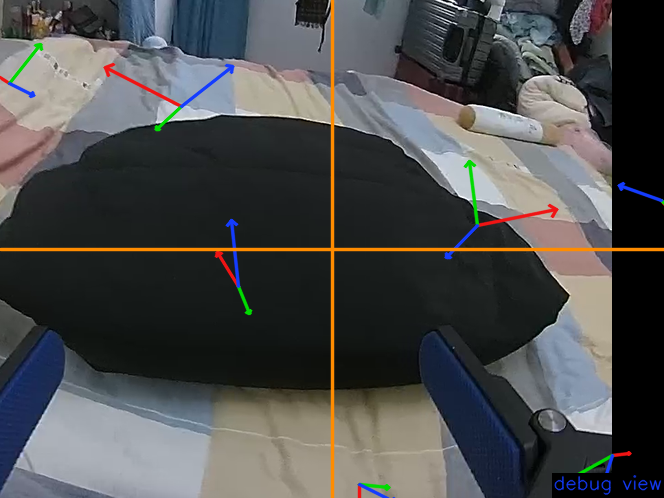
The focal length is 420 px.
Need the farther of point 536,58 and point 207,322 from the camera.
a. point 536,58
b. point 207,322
a. point 536,58

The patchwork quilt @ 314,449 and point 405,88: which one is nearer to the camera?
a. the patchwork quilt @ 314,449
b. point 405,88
a. the patchwork quilt @ 314,449

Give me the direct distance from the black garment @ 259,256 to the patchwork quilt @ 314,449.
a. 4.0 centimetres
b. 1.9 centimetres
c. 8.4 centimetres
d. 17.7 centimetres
d. 17.7 centimetres

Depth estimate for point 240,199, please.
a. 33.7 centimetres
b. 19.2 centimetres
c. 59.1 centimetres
a. 33.7 centimetres

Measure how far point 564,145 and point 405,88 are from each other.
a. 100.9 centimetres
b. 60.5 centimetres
b. 60.5 centimetres

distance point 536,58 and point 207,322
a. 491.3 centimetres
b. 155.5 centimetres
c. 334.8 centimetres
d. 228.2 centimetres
d. 228.2 centimetres

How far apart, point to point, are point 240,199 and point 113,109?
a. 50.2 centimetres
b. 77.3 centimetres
a. 50.2 centimetres

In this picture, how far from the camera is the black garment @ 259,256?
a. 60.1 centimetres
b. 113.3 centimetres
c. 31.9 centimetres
c. 31.9 centimetres

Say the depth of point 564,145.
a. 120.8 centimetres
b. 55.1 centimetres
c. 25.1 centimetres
a. 120.8 centimetres

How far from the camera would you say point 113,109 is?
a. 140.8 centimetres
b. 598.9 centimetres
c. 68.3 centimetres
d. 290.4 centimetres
c. 68.3 centimetres

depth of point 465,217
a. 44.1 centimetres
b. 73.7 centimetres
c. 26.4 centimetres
a. 44.1 centimetres

